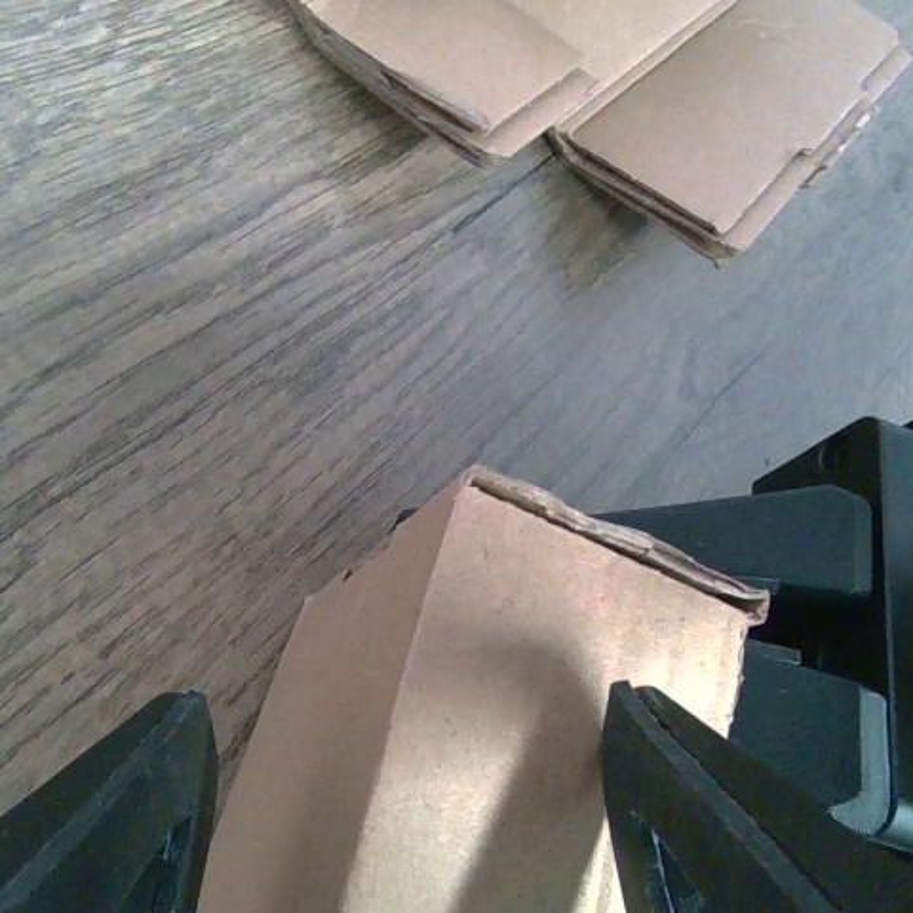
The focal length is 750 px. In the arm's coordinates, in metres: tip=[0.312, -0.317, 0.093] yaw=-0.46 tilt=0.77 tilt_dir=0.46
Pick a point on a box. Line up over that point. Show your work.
Box: pixel (419, 775)
Spot straight below the gripper: (408, 734)
Offset right in the image ≈ 0.000 m
Offset up in the image ≈ -0.004 m
Image right, in the arm's axes = (cos(yaw), sin(yaw)) = (cos(-0.46), sin(-0.46)) = (0.896, -0.444)
Image up, in the arm's axes = (-sin(yaw), cos(yaw)) = (0.444, 0.896)
Move = offset right * image right + offset up * image up = 0.000 * (0.896, -0.444) + (-0.004) * (0.444, 0.896) = (-0.002, -0.004) m
Target = tip + move = (0.312, -0.317) + (-0.002, -0.004) = (0.310, -0.321) m
Length of the move = sqrt((-0.002)^2 + (-0.004)^2) = 0.004 m
Already lined up (within 0.02 m)? 0.004 < 0.02, so yes
